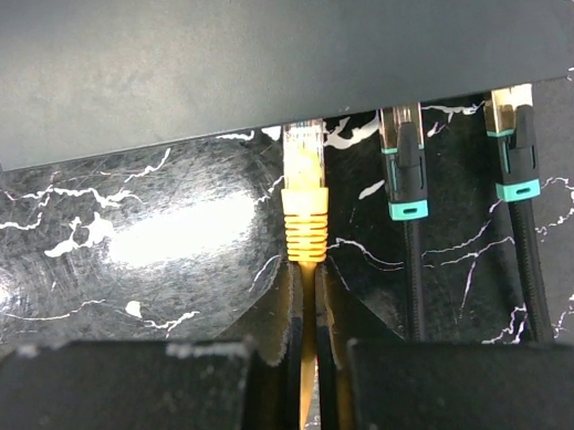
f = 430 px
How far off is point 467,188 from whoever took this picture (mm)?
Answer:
Approximately 143 millimetres.
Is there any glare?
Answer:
Yes, there is a bright white reflection on the shiny surface at the left.
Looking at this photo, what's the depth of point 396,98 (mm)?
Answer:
Approximately 114 millimetres.
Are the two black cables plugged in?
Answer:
Yes, both appear to be plugged into the dark box at the top.
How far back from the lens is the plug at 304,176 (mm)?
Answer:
Approximately 124 millimetres.
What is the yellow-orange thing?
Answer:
A cable with a clear plug
